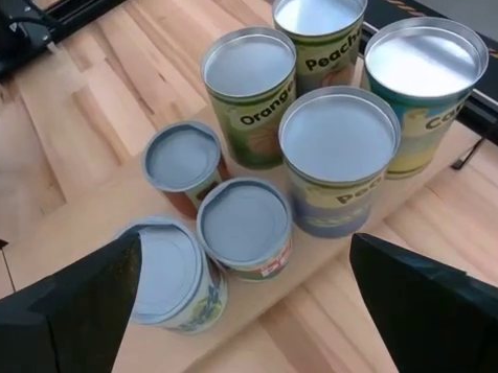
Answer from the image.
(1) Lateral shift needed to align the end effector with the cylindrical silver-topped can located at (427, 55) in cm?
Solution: From here, 12.1cm right.
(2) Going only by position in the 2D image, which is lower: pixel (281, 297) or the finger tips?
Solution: Pixel (281, 297) is lower in the 2D image.
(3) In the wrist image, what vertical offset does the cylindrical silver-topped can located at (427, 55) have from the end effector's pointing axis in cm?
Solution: Around 5.9cm up, I think.
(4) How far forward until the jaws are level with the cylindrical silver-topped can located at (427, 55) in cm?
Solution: Still 13.2cm.
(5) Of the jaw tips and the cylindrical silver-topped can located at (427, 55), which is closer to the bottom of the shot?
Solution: The jaw tips are nearer the bottom of the shot than the cylindrical silver-topped can located at (427, 55).
